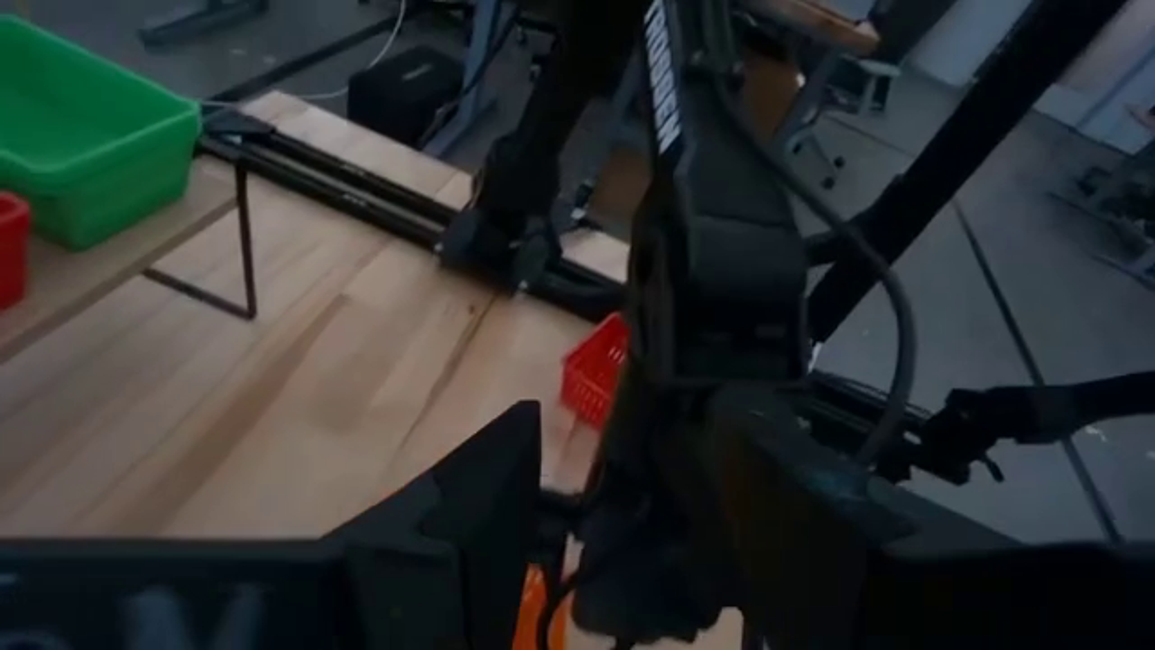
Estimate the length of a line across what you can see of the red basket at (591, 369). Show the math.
Actual size ≈ 10.4 cm
Edge pixels: (579, 415), (603, 321)
Apparent size = √((603 − 579)² + (415 − 321)²) = 97 px
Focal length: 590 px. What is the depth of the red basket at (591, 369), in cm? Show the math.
Distance from the camera = focal length × actual size ÷ apparent size = 590 × 10.4 ÷ 97 = 63.3 cm
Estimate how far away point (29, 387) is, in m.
0.447
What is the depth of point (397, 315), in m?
0.621
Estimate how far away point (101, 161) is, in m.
0.342
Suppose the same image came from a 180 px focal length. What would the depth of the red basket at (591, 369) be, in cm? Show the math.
Distance from the camera = focal length × actual size ÷ apparent size = 180 × 10.4 ÷ 97 = 19.3 cm
